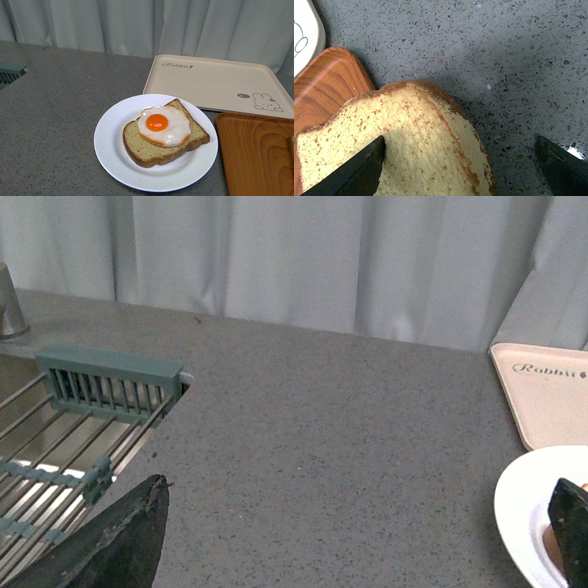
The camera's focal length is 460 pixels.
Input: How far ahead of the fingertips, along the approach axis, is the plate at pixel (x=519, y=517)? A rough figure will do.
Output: Around 20 cm forward.
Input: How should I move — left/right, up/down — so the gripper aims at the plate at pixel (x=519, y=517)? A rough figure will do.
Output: You'd go 16 cm right and 20 cm down.
